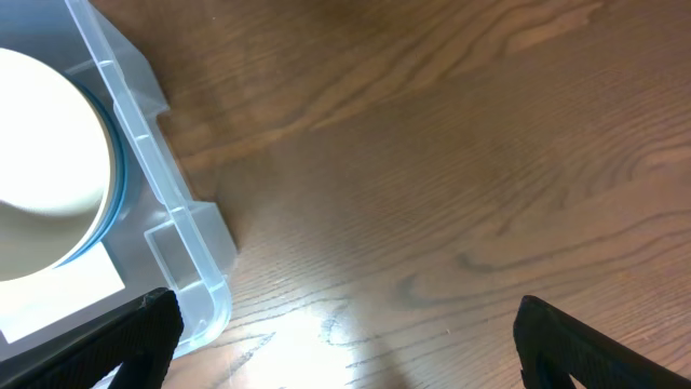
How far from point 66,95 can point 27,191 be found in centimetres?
10.6

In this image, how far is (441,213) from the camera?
0.369 m

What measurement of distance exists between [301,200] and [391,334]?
17.1cm

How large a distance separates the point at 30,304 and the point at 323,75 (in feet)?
1.201

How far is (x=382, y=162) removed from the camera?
362 mm

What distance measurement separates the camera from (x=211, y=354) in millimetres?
361

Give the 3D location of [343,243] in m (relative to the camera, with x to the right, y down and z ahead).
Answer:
(0.002, 0.052, 0.364)

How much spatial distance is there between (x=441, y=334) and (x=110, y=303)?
0.340 m

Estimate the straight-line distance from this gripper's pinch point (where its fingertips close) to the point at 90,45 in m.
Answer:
0.236

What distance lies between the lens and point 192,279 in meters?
0.351

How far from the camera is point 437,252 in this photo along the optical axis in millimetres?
371

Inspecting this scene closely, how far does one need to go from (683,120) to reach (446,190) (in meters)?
0.277

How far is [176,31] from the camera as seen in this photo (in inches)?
13.46

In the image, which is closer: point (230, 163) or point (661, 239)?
point (230, 163)

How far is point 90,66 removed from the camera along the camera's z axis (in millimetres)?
335

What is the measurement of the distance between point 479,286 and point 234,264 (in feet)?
0.853

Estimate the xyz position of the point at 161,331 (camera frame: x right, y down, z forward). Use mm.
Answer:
(-45, 35, 87)

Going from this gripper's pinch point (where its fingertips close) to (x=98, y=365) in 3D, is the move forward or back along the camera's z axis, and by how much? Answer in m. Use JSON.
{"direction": "back", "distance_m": 0.028}

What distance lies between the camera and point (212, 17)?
343 mm

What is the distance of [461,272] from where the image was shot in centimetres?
37.3

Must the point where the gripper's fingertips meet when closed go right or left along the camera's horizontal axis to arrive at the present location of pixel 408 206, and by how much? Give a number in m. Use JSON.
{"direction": "right", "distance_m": 0.069}

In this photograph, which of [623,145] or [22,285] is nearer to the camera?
[22,285]

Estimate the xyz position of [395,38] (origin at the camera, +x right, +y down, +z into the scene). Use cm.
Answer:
(5.4, -15.8, 35.6)

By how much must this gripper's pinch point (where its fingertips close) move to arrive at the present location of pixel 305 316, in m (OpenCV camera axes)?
(-0.039, 0.093, 0.270)
